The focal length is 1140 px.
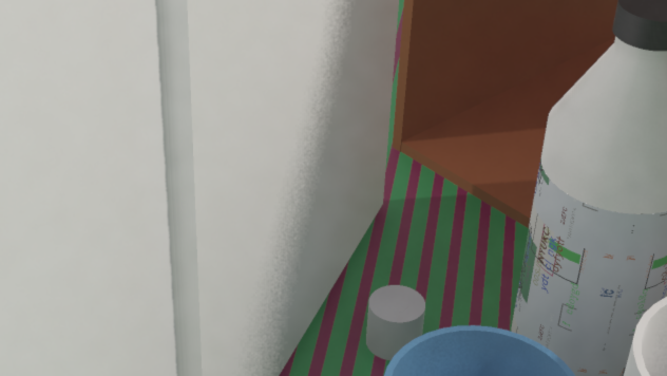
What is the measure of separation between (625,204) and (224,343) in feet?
0.575

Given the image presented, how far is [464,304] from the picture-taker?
601mm

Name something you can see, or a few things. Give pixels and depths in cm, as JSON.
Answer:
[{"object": "cap", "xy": [394, 319], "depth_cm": 55.1}, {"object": "bottle", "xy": [613, 196], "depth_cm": 47.0}]

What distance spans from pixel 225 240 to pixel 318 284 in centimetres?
14.7

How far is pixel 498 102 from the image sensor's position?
75.9cm

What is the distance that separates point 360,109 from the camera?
57.3cm

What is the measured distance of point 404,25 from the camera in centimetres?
67.3

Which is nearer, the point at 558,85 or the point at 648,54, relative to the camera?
the point at 648,54

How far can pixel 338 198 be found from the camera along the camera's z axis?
1.881 feet

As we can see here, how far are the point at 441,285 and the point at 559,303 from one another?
0.110 metres

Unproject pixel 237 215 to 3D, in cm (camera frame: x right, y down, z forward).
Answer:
(-3.7, 1.1, 44.3)

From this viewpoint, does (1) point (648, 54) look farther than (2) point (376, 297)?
No

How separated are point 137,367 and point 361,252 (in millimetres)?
259

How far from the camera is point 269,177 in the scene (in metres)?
0.468

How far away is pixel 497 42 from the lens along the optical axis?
2.426 feet

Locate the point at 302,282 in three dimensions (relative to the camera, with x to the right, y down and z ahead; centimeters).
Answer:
(-1.5, 4.5, 54.9)

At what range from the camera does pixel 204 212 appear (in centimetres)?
41.0
